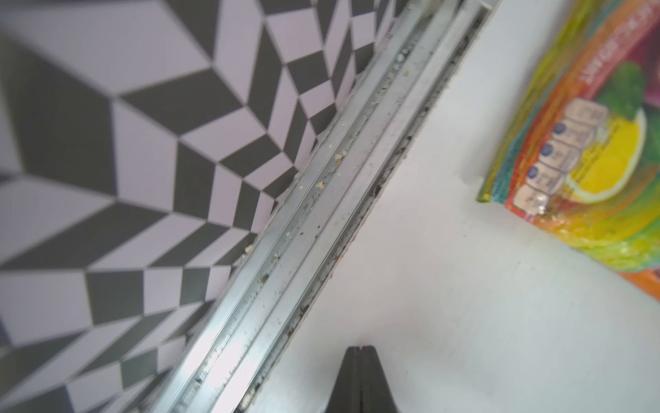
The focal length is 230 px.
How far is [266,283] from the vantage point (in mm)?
152

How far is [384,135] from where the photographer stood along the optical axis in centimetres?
14.7

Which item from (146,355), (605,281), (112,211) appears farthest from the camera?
(146,355)

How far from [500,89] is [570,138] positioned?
0.038 m

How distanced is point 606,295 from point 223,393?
0.661 feet

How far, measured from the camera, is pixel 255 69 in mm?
88

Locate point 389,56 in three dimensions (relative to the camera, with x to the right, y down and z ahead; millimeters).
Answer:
(33, -105, 161)

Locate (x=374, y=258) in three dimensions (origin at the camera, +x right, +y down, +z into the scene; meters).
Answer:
(0.014, 0.017, 0.102)

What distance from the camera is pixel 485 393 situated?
92 millimetres

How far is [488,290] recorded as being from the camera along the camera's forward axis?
96mm

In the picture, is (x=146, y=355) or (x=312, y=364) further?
(x=146, y=355)

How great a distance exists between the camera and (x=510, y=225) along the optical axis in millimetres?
98

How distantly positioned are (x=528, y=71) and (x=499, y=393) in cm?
13.0

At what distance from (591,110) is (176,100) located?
13.7 cm

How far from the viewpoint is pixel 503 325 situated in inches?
3.70

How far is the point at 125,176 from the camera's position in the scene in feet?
0.228

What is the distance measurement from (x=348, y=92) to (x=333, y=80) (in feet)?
0.077

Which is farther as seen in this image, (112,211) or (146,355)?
(146,355)

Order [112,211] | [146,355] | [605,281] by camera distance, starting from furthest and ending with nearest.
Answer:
1. [146,355]
2. [605,281]
3. [112,211]

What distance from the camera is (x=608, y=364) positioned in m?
0.088

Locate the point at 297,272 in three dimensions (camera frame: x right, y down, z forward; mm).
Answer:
(-29, 33, 145)

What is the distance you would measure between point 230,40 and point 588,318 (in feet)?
0.531

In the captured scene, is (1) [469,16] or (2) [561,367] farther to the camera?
(1) [469,16]
